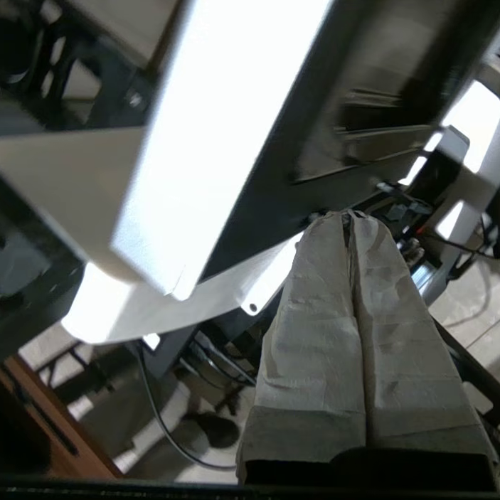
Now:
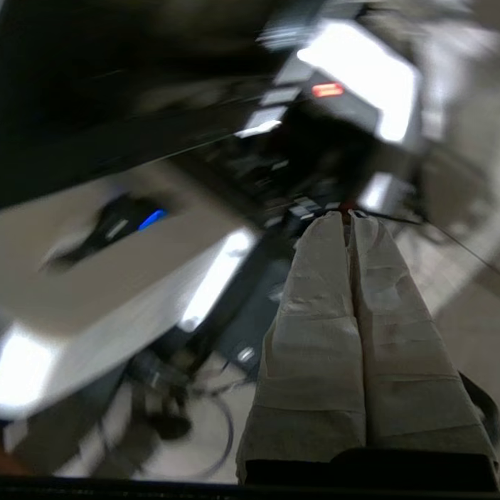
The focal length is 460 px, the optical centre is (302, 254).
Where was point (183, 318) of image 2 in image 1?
[245, 302]
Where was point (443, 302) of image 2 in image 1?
out of view
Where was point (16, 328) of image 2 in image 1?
[90, 265]
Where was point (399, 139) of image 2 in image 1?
[480, 168]
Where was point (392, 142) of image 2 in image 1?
[474, 172]
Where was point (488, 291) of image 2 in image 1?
out of view
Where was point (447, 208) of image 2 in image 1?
out of view
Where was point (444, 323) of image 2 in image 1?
out of view
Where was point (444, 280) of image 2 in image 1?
out of view
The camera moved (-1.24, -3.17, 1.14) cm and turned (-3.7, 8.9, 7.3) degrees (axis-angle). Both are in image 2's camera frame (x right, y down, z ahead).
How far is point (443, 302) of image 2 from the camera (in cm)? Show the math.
In image 1: out of view, so can't triangulate
Depth by eye ≈ 119.5 cm
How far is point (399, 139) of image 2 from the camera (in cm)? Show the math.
In image 1: (480, 168)
Lens distortion: small
With the camera's turn undone = (480, 168) rotated by (3.7, -8.9, -7.3) degrees = (390, 124)
Parallax in y = 124 − 139 = -15 px
Pixels from centre = 124 − 254 = -130 px
Depth = (focal length × move down − pixels from centre × move ahead) / parallax = (460 × (-3.17) − (-130) × 1.14) / (-15) = (-1458.2 − (-148.2)) / (-15) = -1310 / (-15) = 87.3 cm
